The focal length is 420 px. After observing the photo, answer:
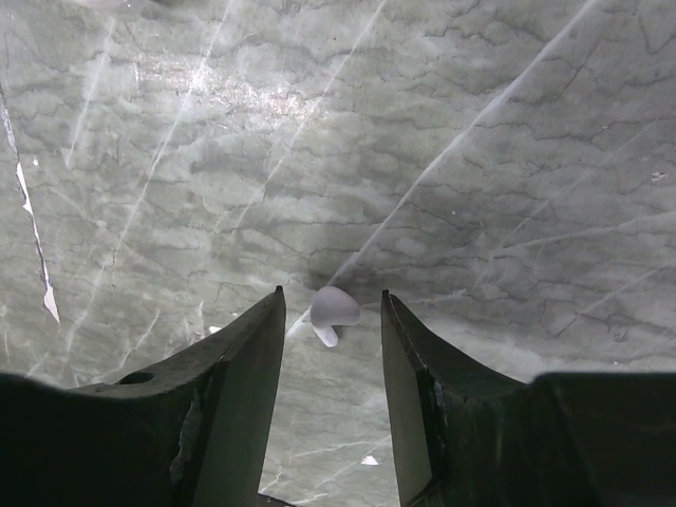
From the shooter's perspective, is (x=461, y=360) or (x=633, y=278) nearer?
(x=461, y=360)

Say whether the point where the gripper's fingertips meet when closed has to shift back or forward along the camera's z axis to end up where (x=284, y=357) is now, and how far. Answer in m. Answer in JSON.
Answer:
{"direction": "forward", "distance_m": 0.037}

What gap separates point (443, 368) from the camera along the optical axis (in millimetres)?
81

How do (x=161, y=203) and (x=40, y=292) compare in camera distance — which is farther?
(x=40, y=292)

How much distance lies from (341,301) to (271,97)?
7.6 centimetres

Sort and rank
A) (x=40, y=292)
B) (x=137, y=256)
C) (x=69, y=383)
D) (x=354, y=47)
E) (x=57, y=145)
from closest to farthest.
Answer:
1. (x=354, y=47)
2. (x=57, y=145)
3. (x=137, y=256)
4. (x=40, y=292)
5. (x=69, y=383)

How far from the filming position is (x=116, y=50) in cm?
12.7

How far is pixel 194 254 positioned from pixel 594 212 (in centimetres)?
14.2

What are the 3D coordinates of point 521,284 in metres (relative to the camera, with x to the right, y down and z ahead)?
(0.060, 0.011, 0.142)

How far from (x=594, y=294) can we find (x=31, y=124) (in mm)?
206

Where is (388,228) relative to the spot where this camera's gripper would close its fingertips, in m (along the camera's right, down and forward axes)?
(0.020, -0.026, -0.008)

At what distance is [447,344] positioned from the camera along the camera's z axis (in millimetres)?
96

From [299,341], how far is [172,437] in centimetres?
12.3

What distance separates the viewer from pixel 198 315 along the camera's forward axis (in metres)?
0.184

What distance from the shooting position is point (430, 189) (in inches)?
5.16

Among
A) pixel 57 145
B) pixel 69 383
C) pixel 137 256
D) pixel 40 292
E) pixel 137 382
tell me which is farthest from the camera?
pixel 69 383

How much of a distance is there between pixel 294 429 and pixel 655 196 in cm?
18.6

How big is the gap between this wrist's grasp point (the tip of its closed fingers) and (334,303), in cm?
0.9

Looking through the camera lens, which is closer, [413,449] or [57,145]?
[413,449]

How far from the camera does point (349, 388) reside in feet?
0.620

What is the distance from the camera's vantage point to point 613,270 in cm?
13.3

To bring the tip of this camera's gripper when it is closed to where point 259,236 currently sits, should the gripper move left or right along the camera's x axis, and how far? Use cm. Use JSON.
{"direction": "left", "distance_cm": 2.7}

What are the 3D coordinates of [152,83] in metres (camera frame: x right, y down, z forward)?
(-0.061, -0.053, 0.131)

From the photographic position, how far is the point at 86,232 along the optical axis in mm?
171

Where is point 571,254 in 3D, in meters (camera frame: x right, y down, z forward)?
(0.073, 0.001, 0.133)

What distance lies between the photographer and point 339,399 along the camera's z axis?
195 millimetres

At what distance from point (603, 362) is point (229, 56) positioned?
16.7 centimetres
